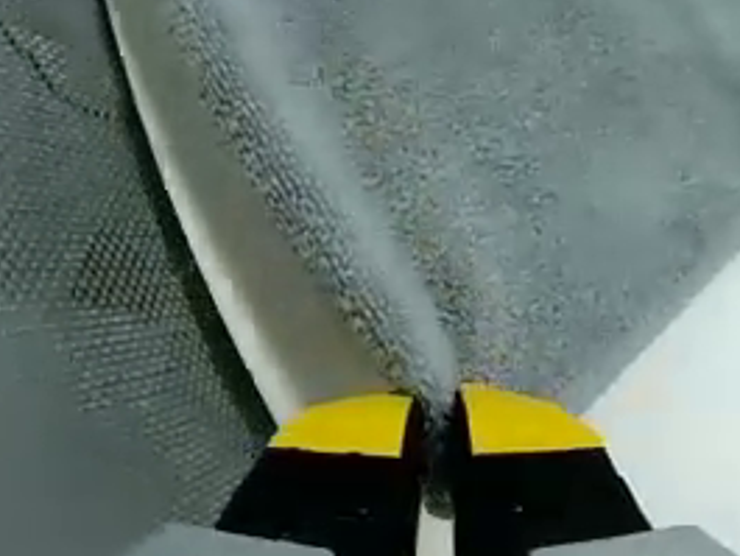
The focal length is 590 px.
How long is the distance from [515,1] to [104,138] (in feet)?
0.455

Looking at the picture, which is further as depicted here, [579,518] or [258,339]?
[258,339]

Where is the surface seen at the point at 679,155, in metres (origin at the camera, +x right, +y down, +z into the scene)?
(0.093, -0.033, 0.157)

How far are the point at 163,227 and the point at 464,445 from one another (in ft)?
0.401

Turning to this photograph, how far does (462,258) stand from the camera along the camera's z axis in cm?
14.6

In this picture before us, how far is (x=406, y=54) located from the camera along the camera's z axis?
161mm

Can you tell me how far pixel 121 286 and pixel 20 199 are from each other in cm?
3.8

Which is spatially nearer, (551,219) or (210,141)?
(551,219)

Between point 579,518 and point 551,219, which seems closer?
point 579,518

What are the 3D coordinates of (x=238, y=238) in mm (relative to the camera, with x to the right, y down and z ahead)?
(-39, -11, 174)

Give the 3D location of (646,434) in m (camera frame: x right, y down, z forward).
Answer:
(0.081, 0.052, 0.163)

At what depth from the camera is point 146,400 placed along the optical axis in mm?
158

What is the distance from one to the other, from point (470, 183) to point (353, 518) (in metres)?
0.100

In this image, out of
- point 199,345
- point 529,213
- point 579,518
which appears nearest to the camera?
point 579,518

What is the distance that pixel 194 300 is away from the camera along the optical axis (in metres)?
0.177

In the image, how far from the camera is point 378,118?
0.509 ft

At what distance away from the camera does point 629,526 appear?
0.227 ft

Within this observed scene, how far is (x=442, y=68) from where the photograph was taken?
0.161m

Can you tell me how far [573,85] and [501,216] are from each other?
0.049 m

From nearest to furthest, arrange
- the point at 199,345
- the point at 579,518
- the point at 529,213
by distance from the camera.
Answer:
the point at 579,518
the point at 529,213
the point at 199,345

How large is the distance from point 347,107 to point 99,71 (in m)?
0.093

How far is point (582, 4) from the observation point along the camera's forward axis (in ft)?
0.539

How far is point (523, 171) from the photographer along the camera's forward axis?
15.5cm
